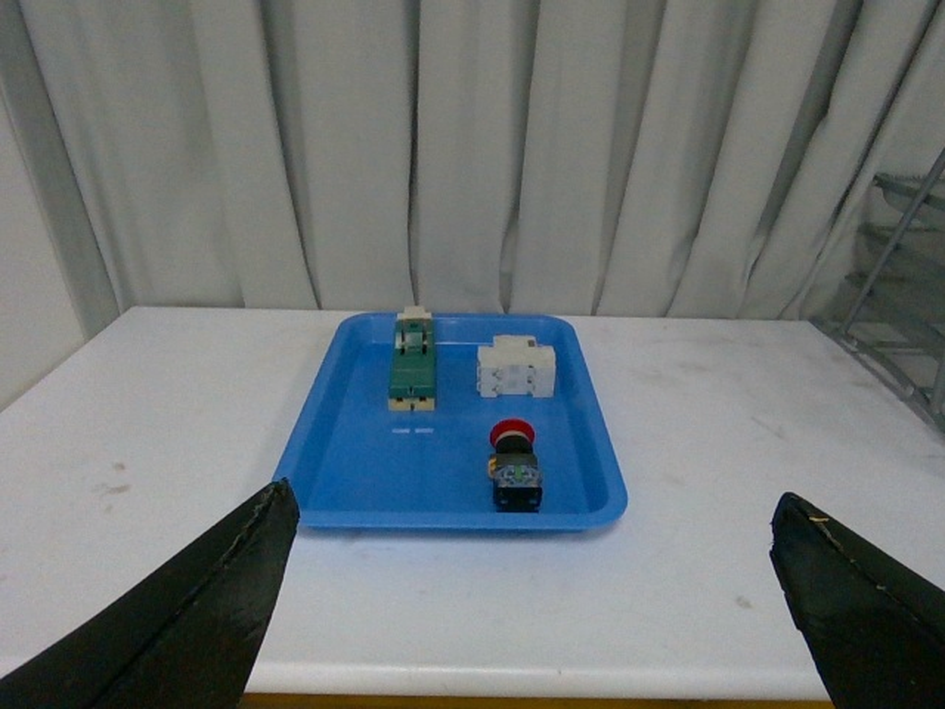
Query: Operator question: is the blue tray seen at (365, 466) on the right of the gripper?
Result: No
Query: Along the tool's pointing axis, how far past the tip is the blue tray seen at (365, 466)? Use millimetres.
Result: 309 mm
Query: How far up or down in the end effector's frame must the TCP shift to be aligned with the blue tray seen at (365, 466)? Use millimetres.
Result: Down: 253 mm
